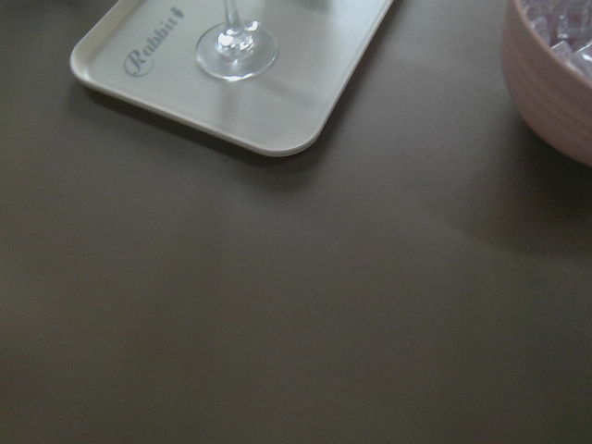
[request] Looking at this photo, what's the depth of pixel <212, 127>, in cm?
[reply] 33.6 cm
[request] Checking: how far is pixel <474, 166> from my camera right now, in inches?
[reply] 12.1 in
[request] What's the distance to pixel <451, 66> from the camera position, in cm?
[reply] 35.4 cm
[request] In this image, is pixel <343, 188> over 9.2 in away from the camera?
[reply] yep
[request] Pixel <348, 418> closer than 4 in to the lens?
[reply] nope
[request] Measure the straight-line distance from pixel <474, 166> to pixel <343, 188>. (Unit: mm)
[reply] 96 mm
